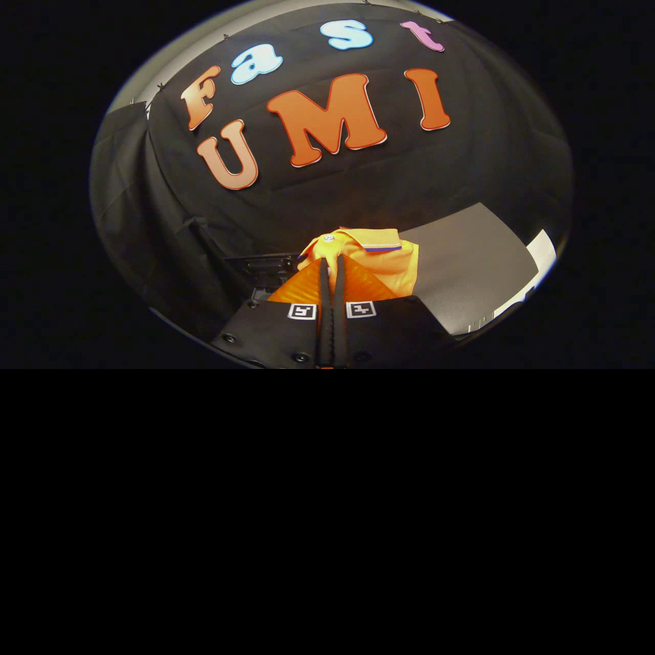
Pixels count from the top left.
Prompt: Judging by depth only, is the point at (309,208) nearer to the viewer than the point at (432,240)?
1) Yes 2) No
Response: 2)

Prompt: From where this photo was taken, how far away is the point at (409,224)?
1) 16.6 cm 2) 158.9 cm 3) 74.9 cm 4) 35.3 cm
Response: 3)

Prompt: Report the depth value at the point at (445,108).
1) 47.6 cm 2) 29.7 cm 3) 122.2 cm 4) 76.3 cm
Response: 1)

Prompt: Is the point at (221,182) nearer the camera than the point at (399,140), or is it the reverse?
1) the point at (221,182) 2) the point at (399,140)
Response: 2)

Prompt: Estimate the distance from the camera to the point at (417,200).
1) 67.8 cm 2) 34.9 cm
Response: 1)

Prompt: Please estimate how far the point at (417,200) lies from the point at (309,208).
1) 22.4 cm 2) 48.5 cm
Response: 2)

